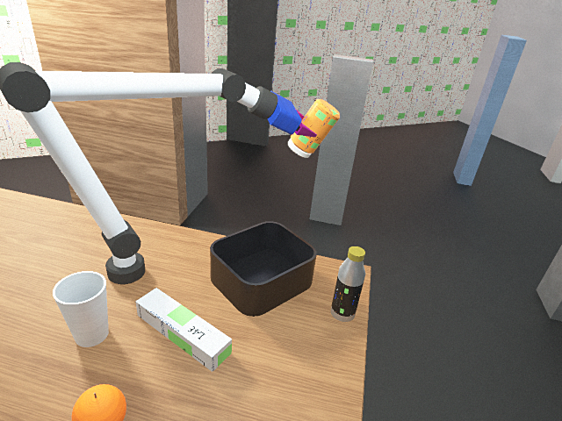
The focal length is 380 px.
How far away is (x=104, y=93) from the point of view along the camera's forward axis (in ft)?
2.070

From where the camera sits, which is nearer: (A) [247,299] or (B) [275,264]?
(A) [247,299]

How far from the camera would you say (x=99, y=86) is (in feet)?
2.033

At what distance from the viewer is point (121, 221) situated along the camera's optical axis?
0.744m

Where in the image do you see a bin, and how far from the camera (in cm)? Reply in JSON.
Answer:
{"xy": [260, 264], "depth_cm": 88.3}

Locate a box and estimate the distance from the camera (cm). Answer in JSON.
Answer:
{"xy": [184, 329], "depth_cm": 66.2}

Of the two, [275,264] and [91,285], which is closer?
[91,285]

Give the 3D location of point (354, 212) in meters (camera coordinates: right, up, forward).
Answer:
(0.450, -0.013, 2.358)

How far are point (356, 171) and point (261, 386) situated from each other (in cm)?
240.6

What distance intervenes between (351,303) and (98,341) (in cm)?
45.8

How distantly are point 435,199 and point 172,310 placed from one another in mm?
2281

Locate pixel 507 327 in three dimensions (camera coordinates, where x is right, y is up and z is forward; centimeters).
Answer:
(96.4, -50.0, 163.9)

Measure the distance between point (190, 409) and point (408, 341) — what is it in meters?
1.167

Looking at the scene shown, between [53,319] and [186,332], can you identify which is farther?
[53,319]

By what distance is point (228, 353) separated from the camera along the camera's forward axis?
663 millimetres

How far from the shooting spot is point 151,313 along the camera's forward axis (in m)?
0.689

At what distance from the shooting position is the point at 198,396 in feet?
1.973

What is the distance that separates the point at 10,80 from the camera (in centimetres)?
52.3

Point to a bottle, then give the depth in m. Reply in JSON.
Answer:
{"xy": [349, 285], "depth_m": 0.710}

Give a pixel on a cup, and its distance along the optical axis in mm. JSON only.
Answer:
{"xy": [85, 313], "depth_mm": 612}

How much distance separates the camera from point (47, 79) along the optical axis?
0.566 meters
